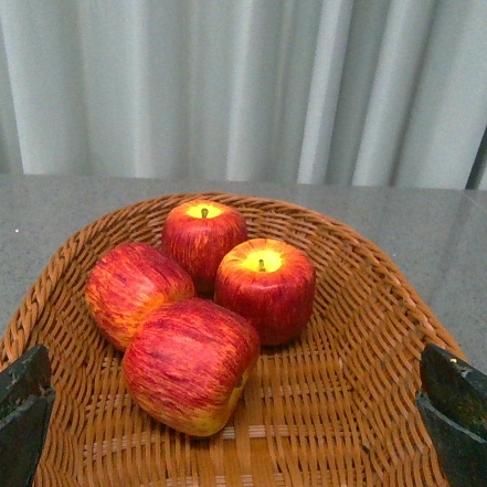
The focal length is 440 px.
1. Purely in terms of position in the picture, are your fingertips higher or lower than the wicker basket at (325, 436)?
higher
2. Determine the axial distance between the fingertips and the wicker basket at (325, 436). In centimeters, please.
8.6 cm
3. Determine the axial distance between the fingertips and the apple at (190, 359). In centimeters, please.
8.5 cm
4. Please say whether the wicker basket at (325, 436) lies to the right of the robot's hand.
yes
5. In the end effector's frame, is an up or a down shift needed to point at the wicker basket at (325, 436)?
down
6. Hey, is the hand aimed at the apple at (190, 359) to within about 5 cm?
no
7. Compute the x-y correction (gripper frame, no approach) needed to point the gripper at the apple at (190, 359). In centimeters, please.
0.8 cm left, 8.2 cm down
